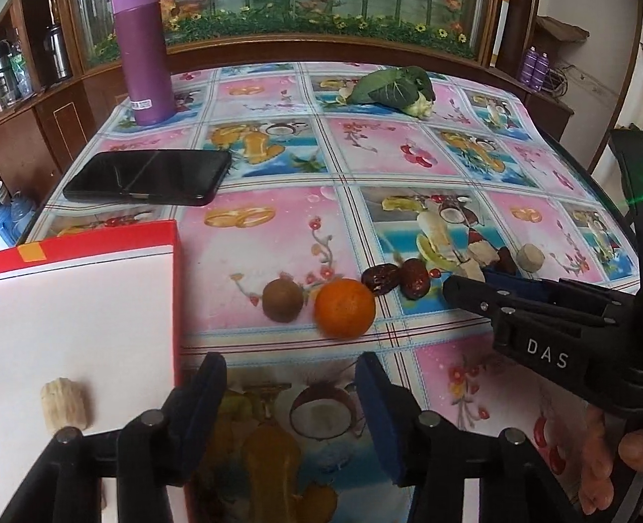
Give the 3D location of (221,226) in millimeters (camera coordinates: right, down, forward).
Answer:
(-72, -26, 214)

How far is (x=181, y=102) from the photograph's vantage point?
15.13 inches

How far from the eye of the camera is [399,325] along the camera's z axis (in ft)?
0.577

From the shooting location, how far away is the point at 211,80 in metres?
0.412

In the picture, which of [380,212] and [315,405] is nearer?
[315,405]

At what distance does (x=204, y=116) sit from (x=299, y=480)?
0.398 metres

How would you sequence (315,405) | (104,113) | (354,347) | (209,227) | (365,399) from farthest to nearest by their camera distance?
(104,113) > (209,227) > (354,347) > (315,405) > (365,399)

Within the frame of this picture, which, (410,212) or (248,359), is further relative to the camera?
(410,212)

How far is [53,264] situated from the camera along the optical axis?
15.7cm

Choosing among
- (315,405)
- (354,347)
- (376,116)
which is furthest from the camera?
(376,116)

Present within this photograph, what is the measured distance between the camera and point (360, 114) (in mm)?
371

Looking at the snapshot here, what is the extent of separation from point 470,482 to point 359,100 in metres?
0.437

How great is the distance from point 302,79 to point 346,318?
0.418 meters

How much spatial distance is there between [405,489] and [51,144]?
1.518 metres

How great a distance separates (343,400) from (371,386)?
54mm

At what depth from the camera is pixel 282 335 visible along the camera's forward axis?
6.51 inches

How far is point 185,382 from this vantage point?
14.0 cm

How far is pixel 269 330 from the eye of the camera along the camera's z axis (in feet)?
0.545

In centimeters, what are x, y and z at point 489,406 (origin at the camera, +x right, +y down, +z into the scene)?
(10.0, 8.1, 14.4)

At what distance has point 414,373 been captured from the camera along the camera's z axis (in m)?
0.157

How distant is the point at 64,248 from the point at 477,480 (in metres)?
0.294

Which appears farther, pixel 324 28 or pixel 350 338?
pixel 324 28

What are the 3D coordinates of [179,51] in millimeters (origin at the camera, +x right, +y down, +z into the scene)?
(-499, -798, 852)
